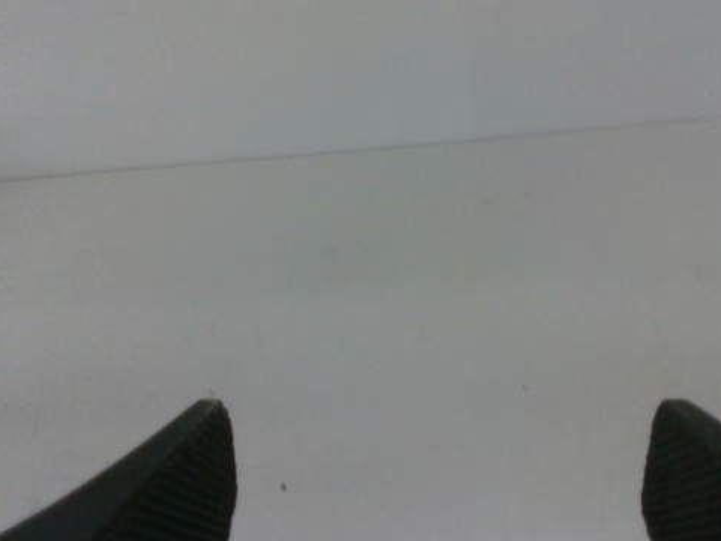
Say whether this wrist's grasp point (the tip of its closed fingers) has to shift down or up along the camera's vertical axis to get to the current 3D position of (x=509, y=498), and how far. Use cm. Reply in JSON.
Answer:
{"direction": "down", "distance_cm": 9.1}

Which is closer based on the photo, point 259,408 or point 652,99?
point 259,408

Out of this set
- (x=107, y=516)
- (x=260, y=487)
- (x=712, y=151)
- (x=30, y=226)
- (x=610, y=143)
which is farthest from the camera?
(x=30, y=226)

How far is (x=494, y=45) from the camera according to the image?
56.8 centimetres

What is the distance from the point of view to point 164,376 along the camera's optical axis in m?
0.48

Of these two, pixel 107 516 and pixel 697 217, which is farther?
pixel 697 217

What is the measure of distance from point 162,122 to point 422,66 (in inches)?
10.44

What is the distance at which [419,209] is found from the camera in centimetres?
56.7

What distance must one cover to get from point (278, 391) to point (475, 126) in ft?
1.05

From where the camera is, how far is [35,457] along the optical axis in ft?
1.46

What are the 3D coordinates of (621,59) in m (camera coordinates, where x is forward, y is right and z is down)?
(0.558, 0.218, -0.177)

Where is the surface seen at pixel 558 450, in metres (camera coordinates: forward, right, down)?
(0.377, 0.111, 0.101)

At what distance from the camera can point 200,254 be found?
573 millimetres

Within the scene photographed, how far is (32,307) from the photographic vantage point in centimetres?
55.6

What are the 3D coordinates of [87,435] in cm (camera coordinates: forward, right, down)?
(45.0, -17.4, 10.5)

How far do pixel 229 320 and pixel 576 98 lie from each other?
353 mm

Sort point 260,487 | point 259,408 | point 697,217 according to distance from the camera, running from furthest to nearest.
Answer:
point 697,217
point 259,408
point 260,487

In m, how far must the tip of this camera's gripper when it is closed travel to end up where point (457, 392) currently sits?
0.31

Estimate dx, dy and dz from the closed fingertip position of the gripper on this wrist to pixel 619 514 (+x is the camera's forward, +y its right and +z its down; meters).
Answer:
(0.226, 0.119, 0.094)

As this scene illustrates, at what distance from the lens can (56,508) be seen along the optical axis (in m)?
0.08

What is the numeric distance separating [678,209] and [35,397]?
0.48 metres

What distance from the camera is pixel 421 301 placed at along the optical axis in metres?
0.49

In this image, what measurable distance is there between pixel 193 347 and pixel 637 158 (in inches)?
15.32

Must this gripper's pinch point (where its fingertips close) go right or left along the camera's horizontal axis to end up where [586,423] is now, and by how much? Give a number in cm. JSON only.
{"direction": "right", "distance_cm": 11.6}

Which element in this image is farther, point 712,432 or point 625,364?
point 625,364

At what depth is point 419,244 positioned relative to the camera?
534 mm

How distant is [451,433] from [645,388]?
118 mm
